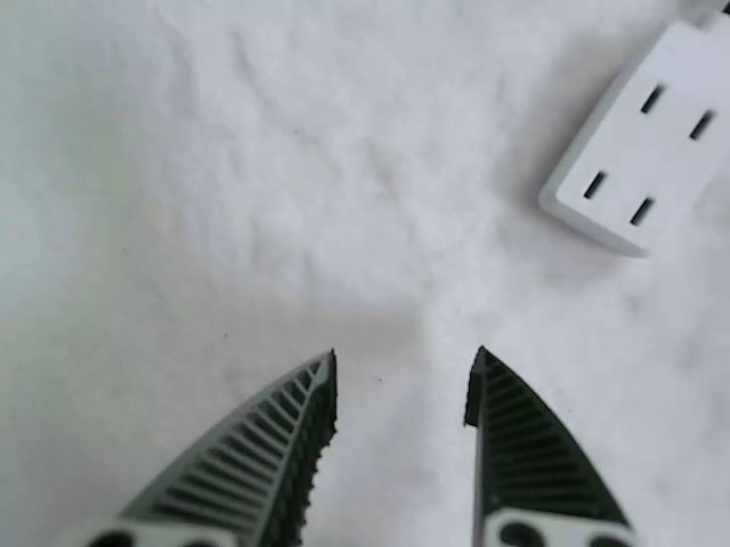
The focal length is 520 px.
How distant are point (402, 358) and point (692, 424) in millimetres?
71

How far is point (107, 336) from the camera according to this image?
0.484ft

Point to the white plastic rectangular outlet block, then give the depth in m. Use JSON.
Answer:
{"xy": [645, 144], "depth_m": 0.115}

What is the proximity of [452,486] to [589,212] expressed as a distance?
0.253 ft

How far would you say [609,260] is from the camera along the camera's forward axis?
0.12 meters

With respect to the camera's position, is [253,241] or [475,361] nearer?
[475,361]

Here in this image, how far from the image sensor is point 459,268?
129 mm

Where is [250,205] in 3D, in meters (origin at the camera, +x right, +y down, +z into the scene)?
(-0.027, -0.016, 0.137)

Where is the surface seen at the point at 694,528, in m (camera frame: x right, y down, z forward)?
(0.085, 0.065, 0.129)

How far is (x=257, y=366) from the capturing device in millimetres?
141

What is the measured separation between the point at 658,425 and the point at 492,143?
80 mm

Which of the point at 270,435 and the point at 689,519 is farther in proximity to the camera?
the point at 689,519

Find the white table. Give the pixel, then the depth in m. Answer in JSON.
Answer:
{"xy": [228, 171], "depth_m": 0.137}

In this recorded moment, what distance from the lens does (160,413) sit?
0.483ft

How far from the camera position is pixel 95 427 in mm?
151

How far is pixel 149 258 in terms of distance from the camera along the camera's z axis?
14.3 cm

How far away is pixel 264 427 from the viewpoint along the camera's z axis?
0.327ft

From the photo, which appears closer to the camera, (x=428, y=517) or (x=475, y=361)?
(x=475, y=361)

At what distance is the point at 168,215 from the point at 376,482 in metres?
0.09
